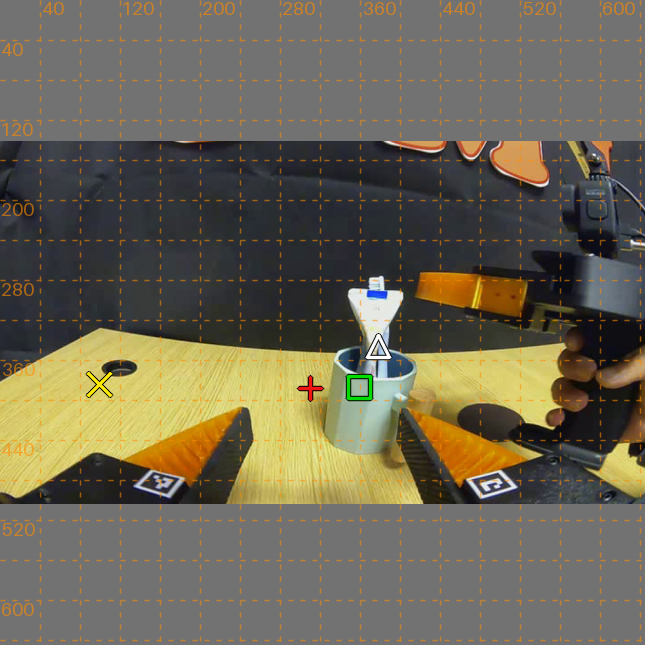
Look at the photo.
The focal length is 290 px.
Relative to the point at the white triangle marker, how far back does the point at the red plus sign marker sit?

Along the depth axis, the point at the red plus sign marker lies beyond the point at the white triangle marker by 15.0 centimeters.

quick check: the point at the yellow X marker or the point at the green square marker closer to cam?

Between the point at the green square marker and the point at the yellow X marker, the nearer to the camera turns out to be the point at the green square marker.

